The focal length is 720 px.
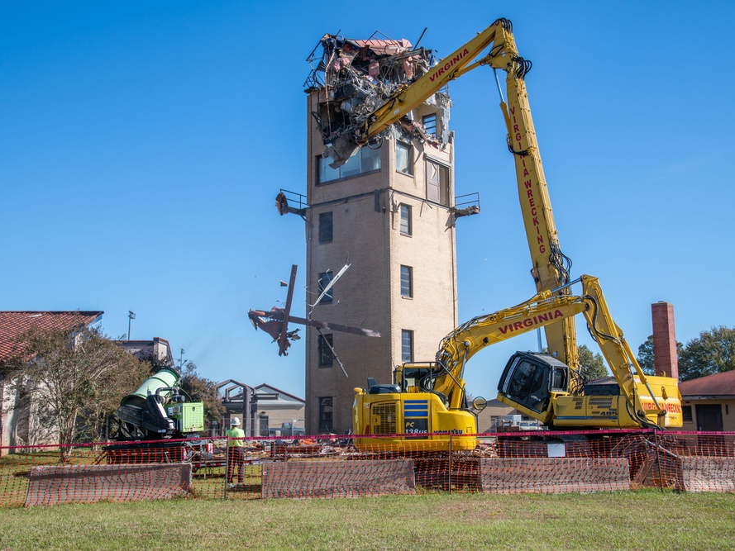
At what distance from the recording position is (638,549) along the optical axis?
8.13 metres

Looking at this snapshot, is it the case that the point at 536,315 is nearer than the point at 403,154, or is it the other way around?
the point at 536,315

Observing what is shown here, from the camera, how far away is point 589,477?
13.8 meters

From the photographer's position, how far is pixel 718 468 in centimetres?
1364

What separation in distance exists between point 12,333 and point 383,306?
48.9ft

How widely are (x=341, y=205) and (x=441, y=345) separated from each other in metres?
16.8

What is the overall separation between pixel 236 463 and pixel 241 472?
14.0 inches

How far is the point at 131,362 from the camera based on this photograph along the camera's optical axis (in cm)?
2620

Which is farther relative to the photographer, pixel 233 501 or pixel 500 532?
pixel 233 501

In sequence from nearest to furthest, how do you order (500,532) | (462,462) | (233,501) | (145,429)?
(500,532), (233,501), (462,462), (145,429)

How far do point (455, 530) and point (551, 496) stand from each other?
4.26 metres

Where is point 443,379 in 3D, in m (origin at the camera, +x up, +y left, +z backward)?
(-2.56, -1.87, -17.78)

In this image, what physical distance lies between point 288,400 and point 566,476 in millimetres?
44804

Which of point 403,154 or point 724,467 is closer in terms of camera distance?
point 724,467

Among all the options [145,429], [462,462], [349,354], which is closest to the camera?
[462,462]

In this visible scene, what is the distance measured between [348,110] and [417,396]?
1826cm

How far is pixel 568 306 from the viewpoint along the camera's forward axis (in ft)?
57.3

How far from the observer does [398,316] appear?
105 ft

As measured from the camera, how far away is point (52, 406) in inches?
1018

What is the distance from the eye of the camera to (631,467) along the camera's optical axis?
15364mm

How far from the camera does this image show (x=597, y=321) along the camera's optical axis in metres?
17.2

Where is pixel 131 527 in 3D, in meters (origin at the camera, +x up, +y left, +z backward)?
(-3.31, 3.09, -9.42)

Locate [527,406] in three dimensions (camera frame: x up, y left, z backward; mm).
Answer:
(-3331, -4044, -18336)
